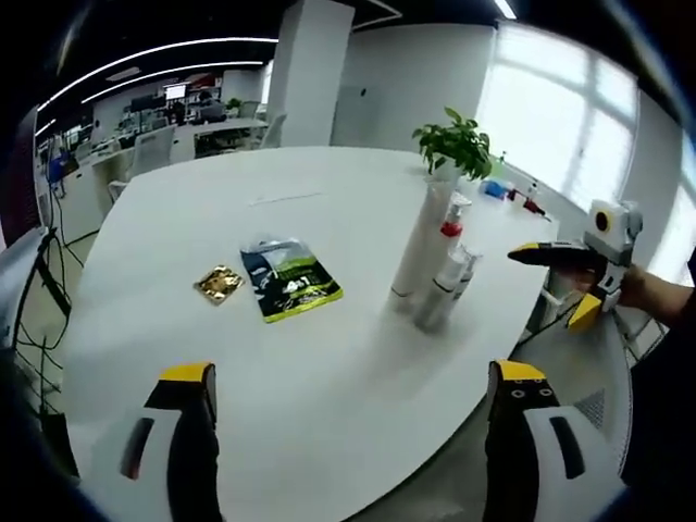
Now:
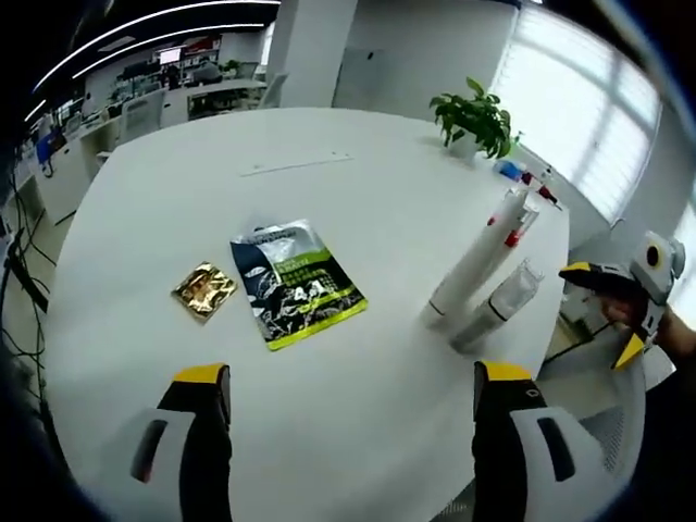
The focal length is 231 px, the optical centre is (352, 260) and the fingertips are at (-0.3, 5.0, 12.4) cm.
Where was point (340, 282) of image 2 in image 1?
[323, 278]
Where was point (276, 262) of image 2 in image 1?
[275, 265]
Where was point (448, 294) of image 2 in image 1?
[402, 278]
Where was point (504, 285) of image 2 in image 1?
[443, 263]
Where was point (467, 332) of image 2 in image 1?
[424, 309]
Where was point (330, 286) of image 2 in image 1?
[314, 280]
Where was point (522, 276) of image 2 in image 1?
[455, 253]
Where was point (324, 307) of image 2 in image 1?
[310, 294]
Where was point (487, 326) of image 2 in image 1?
[437, 300]
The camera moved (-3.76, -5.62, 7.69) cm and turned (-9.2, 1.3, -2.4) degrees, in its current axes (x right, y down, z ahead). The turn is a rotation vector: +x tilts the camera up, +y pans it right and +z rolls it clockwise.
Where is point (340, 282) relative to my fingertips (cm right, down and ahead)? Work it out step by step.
Same point in image 1: (323, 278)
Lens distortion: small
With the camera's turn undone = (323, 278) rotated by (9.2, -1.3, 2.4) degrees = (318, 239)
Shift in y = 239 − 282 = -43 px
Pixels from centre = 239 − 260 = -21 px
Depth = (focal length × move down − pixels from centre × move ahead) / shift = (231 × (-5.62) − (-21) × 7.69) / (-43) = (-1298.22 − (-161.49)) / (-43) = -1136.73 / (-43) = 26.4 cm
Right of the camera = (x − centre x) × depth / focal length = (340 − 352) × 26.4 / 231 = -1.4 cm
Down from the camera = (y − centre y) × depth / focal length = (282 − 260) × 26.4 / 231 = 2.5 cm
From the fingertips = (right, down, depth) − fingertips = (-1.4, 2.5, 26.4) − (-0.3, 5.0, 12.4) = (-1.1, -2.5, 14.0) cm
Is that point where the fingertips would close? no
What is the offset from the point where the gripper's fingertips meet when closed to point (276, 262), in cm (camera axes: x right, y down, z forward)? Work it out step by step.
Same point in image 1: (275, 265)
Lens distortion: small
With the camera's turn undone = (275, 265) rotated by (9.2, -1.3, 2.4) degrees = (269, 224)
Shift in y = 224 − 262 = -38 px
Pixels from centre = 224 − 260 = -36 px
Depth = (focal length × move down − pixels from centre × move ahead) / shift = (231 × (-5.62) − (-36) × 7.69) / (-38) = (-1298.22 − (-276.84)) / (-38) = -1021.38 / (-38) = 26.9 cm
Right of the camera ≈ -9.2 cm
Down from the camera ≈ 0.2 cm
From the fingertips = (right, down, depth) − fingertips = (-9.2, 0.2, 26.9) − (-0.3, 5.0, 12.4) = (-8.9, -4.8, 14.5) cm
Is that point where the fingertips would close? no
